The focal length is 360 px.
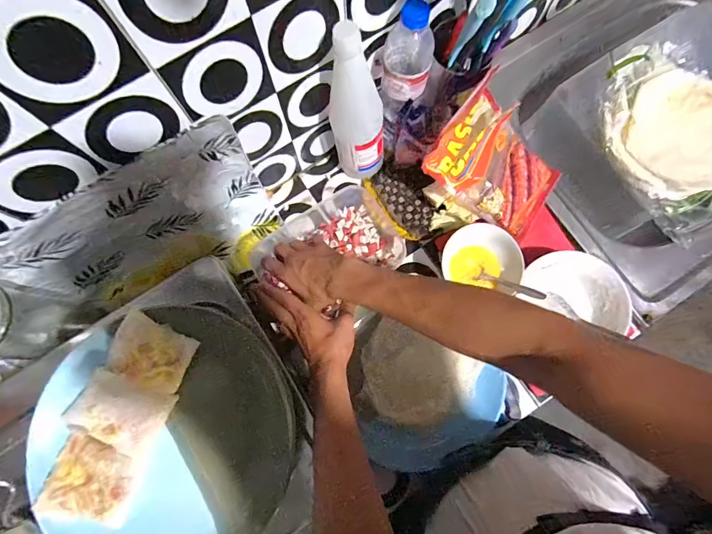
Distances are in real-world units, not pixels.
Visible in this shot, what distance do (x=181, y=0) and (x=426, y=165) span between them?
0.32m

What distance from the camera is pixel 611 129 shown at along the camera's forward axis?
549 millimetres

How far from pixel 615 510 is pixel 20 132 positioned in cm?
65.7

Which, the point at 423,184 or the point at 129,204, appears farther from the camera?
the point at 423,184

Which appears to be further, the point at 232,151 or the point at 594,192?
the point at 594,192

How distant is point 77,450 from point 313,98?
48.1 cm

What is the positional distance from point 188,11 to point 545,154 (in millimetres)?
602

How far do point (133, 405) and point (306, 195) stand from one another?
37.7 cm

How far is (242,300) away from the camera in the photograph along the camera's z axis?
45.1 centimetres

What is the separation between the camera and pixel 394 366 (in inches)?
21.06

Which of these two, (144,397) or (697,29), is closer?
(144,397)

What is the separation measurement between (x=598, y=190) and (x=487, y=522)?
53.1 centimetres

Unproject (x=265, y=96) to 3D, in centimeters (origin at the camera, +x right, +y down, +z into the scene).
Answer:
(-10.4, -19.6, 42.4)

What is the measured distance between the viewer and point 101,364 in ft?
1.26

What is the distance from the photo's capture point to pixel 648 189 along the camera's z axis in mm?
542

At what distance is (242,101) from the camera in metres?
0.41

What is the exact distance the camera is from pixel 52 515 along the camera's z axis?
34.1cm

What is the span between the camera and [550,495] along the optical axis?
1.247 ft

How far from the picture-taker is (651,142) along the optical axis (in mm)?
538

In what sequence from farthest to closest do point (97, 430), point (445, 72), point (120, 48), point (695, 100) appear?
point (695, 100) > point (445, 72) > point (97, 430) > point (120, 48)

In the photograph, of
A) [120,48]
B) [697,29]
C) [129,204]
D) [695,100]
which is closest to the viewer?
[120,48]

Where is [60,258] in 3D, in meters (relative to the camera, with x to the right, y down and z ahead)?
(-0.359, -0.010, 0.439)

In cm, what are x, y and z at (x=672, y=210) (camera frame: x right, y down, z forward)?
(46.7, -8.3, 53.9)
